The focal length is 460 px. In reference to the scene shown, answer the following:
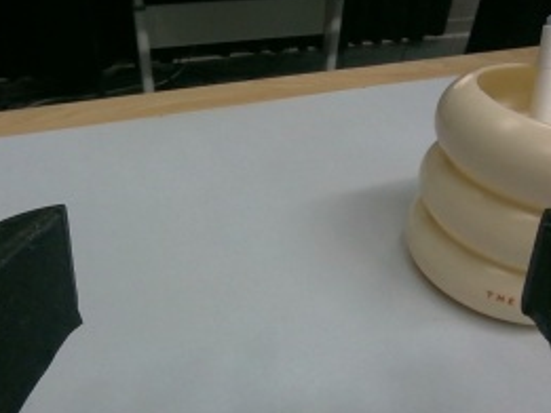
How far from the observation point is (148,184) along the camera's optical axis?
11.94 inches

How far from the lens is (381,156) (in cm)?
34.6

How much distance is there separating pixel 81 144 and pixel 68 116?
9.4 centimetres

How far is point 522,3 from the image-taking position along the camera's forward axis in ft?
4.215

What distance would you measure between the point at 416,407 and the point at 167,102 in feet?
1.189

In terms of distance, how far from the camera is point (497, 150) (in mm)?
184

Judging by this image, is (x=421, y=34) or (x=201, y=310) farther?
(x=421, y=34)

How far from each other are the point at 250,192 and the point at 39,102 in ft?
5.894

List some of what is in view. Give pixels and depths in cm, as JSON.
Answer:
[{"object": "cream ringed pen holder", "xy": [547, 192], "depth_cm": 17.8}, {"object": "white pen", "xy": [549, 68], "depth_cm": 21.9}]

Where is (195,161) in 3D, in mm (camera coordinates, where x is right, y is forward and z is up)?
(-58, 330, 33)

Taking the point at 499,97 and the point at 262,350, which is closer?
the point at 262,350

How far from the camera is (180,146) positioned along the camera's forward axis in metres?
0.346

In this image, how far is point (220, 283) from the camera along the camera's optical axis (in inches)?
9.31

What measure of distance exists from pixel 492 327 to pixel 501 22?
4.649ft

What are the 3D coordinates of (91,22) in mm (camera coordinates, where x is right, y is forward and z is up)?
(-617, 1510, 620)

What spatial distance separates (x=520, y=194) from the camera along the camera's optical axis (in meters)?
0.185

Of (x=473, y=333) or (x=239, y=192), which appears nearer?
(x=473, y=333)

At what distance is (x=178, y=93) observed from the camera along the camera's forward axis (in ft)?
1.551
